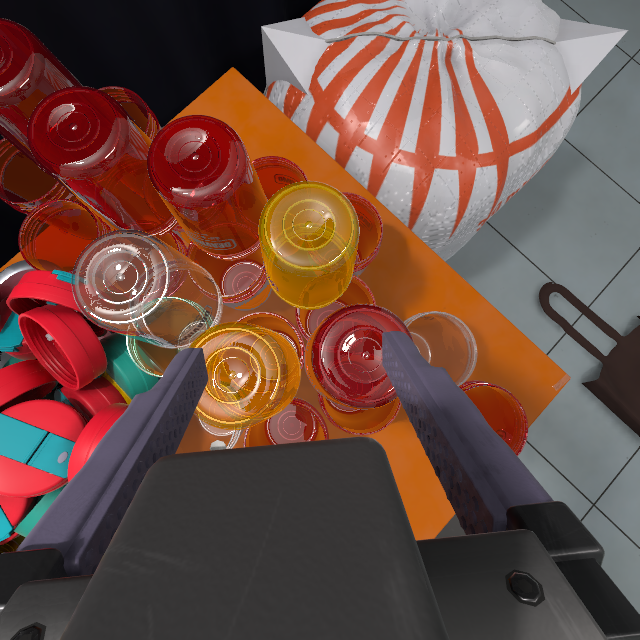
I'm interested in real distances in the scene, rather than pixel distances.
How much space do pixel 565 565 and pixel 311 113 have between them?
2.041 feet

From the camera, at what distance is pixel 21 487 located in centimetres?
30.5

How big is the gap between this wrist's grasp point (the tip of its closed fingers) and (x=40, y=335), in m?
0.331

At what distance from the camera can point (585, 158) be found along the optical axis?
127.5cm

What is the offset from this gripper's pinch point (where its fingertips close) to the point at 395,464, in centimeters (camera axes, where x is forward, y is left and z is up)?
(26.1, -10.1, -15.4)

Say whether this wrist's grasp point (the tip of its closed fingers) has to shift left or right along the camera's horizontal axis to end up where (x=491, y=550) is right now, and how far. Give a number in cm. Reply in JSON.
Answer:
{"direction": "right", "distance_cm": 3.8}

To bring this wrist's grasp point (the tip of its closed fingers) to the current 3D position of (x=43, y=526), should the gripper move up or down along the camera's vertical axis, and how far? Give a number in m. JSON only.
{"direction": "down", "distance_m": 0.027}

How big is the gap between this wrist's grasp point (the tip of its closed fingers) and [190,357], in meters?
0.045

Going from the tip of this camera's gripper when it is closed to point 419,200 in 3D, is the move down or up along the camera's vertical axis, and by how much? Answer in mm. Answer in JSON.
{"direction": "up", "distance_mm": 198}

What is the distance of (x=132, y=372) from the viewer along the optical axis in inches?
14.19

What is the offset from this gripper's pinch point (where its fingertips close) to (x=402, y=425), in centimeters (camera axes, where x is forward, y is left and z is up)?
(26.7, -11.0, -11.0)

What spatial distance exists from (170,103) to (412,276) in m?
0.537

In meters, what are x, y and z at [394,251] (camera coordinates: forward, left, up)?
(0.463, -0.095, 0.087)

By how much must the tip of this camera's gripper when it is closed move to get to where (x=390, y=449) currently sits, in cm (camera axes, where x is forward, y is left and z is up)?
(26.3, -9.5, -13.7)

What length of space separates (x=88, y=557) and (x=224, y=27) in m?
0.810

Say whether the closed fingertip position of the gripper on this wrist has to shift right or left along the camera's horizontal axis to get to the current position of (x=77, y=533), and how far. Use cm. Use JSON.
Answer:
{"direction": "left", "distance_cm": 3.9}

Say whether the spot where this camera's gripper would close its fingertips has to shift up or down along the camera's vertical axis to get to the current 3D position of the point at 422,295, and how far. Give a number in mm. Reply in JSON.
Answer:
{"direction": "up", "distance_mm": 47}

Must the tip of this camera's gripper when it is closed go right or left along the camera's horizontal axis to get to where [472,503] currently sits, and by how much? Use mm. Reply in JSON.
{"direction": "right", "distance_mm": 45}

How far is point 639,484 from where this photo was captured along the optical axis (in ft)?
3.715

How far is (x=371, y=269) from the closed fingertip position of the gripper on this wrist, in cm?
31.2
